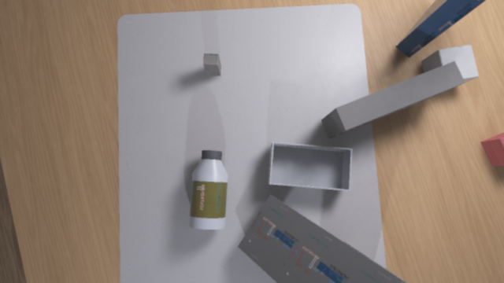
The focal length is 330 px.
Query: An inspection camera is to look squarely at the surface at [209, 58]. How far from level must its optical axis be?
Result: About 90 degrees.
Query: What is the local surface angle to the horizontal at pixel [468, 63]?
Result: About 0 degrees.
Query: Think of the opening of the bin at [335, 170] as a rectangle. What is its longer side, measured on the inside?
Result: About 112 mm.
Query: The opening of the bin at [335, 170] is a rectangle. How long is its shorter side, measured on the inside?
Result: About 57 mm.
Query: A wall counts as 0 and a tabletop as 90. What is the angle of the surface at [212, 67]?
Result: About 2 degrees.
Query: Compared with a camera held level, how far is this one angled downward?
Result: About 83 degrees.
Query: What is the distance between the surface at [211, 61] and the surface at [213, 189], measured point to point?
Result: About 183 mm.
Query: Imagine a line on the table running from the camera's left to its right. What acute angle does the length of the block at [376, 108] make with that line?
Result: About 22 degrees.
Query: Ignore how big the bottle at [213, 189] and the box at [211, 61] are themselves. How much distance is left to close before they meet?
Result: About 123 mm.
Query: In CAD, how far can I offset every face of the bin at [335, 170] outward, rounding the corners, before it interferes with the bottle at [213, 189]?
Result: About 60 mm.
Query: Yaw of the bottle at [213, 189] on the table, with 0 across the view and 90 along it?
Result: About 87 degrees.
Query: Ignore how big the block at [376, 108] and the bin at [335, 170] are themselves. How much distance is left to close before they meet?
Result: About 17 mm.
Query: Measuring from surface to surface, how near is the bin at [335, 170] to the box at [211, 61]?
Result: About 136 mm.
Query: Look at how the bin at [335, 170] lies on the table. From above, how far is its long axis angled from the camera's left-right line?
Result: About 5 degrees.
